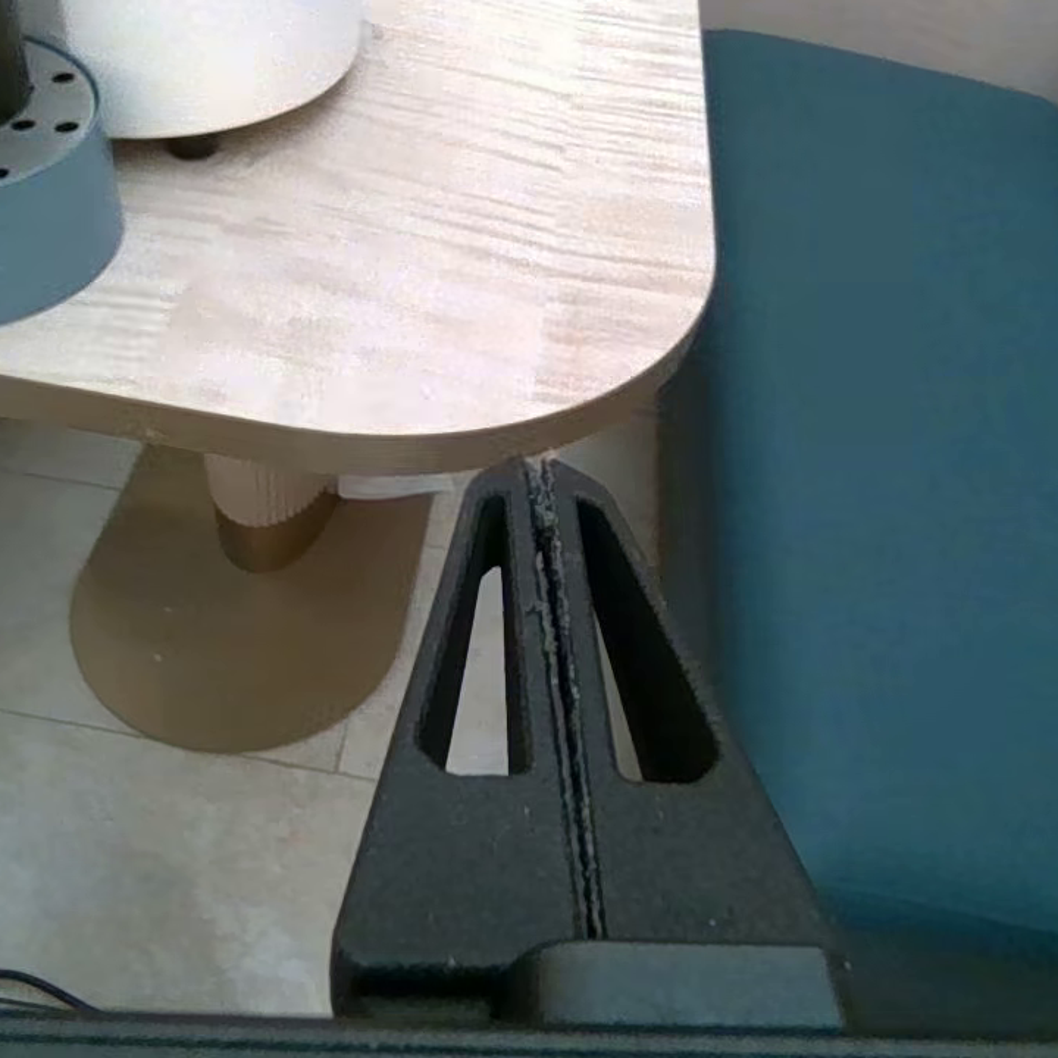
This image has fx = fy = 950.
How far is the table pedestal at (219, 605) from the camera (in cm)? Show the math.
Actual size ≈ 39.4 cm
Edge pixels: (79, 579), (399, 639)
Size in the image = √((399 − 79)² + (639 − 579)²) = 326 px
Depth = focal length × actual size ÷ size in the image = 950 × 39.4 ÷ 326 = 114.8 cm
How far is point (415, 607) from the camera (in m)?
1.160
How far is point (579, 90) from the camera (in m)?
0.460
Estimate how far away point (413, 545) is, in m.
1.205
